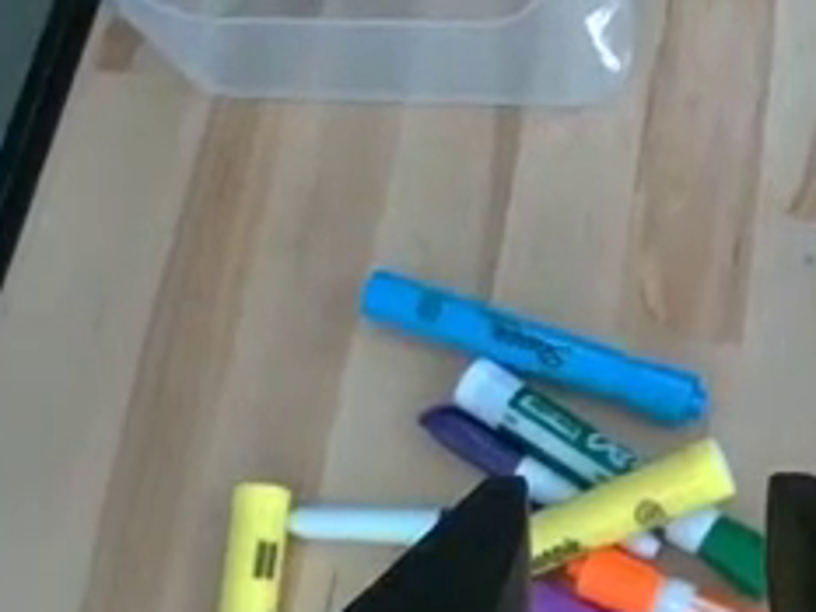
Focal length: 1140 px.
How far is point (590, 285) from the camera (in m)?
0.394
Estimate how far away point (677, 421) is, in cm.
36.3
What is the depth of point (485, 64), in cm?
40.0
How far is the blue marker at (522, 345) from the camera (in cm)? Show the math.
Physical span ~ 11.9 cm
Edge pixels: (366, 293), (705, 406)
Apparent span = sqrt((705 - 366)**2 + (406 - 293)**2) = 357 px
Distance from the camera = focal length * physical span / apparent span = 1140 * 11.9 / 357 = 38.0 cm
